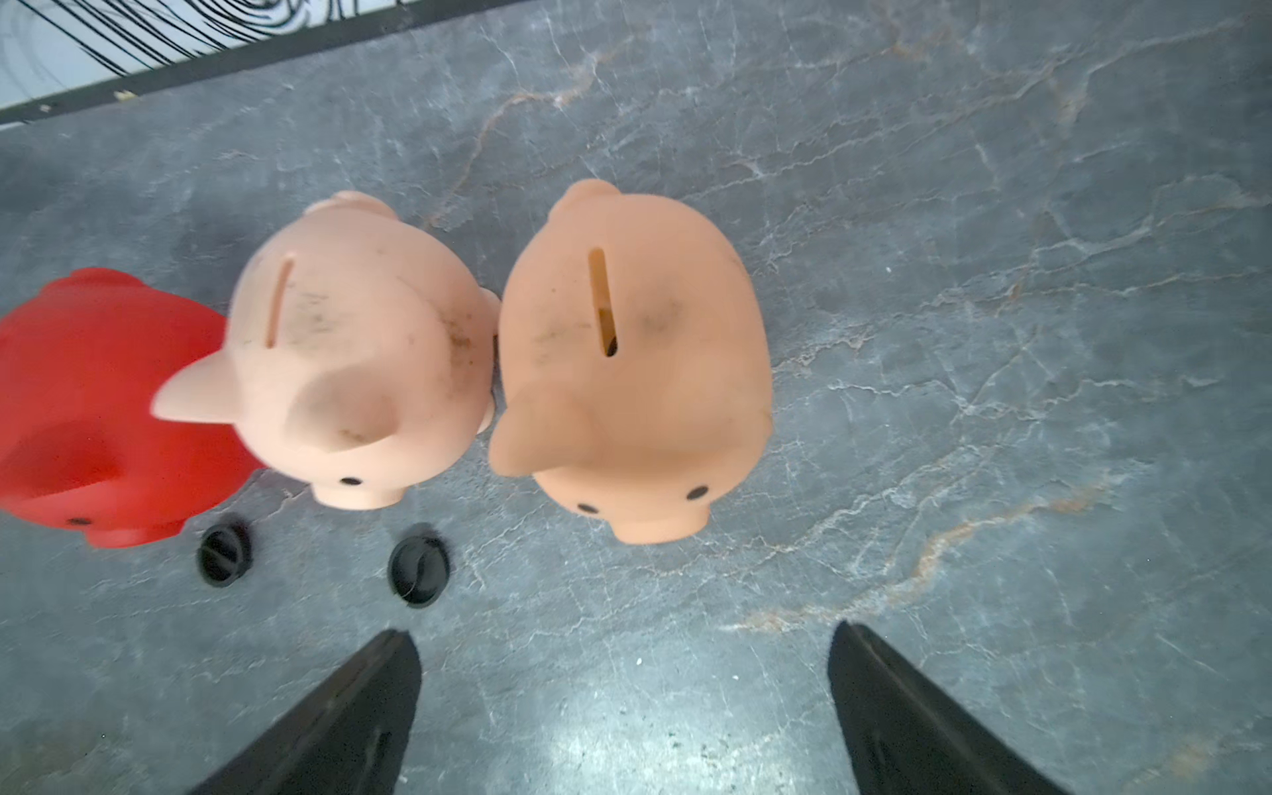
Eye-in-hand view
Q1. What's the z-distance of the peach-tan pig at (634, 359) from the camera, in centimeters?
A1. I'd say 12.8 cm.

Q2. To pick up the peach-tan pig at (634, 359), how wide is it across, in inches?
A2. It measures about 3.8 in.

